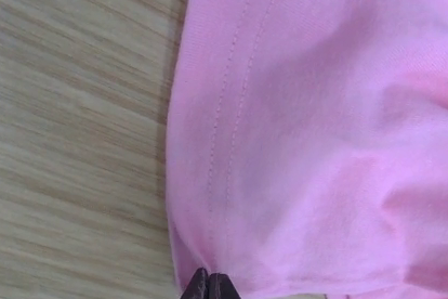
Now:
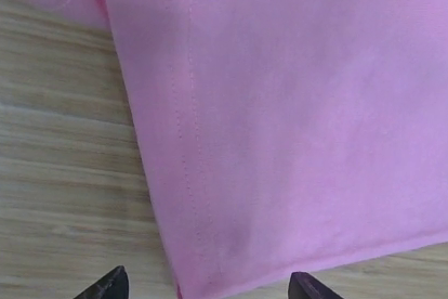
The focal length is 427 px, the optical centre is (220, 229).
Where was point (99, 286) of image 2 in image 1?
on the gripper
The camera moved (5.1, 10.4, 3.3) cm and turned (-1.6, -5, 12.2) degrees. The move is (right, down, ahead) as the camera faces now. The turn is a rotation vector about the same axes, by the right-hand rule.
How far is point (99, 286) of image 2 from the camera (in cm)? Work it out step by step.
In image 1: it moves with the camera, so can't triangulate
Estimated depth ~ 12.6 cm
